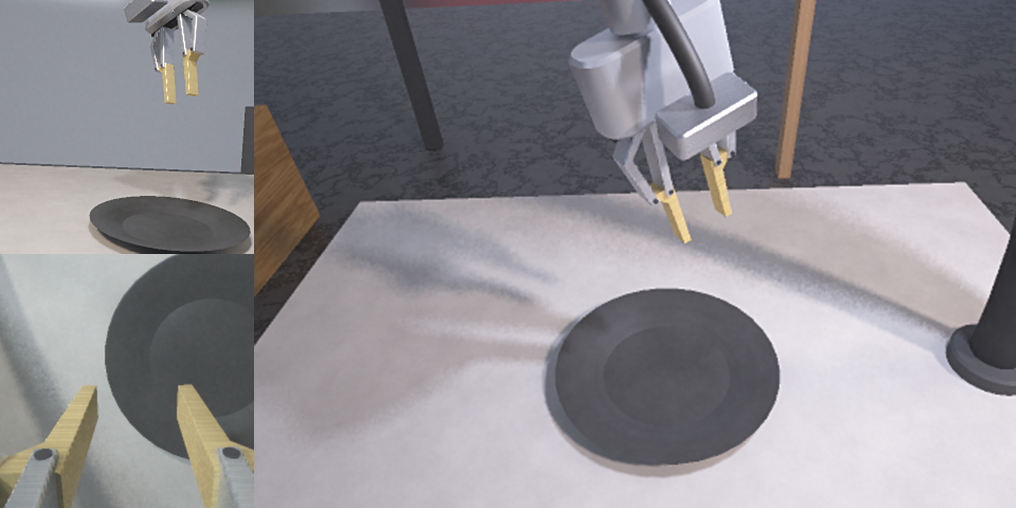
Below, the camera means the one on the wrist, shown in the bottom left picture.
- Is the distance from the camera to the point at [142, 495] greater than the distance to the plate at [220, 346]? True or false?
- True
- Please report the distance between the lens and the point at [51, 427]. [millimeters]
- Looks like 409 millimeters.
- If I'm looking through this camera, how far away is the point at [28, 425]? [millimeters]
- That's 420 millimeters.
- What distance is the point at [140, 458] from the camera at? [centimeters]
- 37.8 centimeters or so.
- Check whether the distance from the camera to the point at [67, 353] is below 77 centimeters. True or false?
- True
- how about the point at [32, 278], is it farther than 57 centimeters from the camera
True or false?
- False
